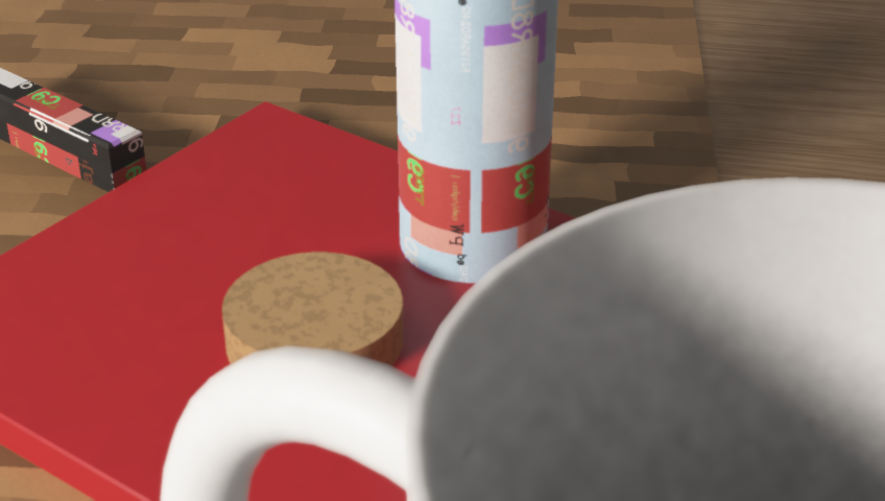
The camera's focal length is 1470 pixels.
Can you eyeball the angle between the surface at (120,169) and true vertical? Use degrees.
approx. 0 degrees

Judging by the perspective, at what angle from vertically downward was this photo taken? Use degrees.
approx. 56 degrees

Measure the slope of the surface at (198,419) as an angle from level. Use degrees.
approx. 69 degrees

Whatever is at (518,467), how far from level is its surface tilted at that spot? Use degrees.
approx. 89 degrees

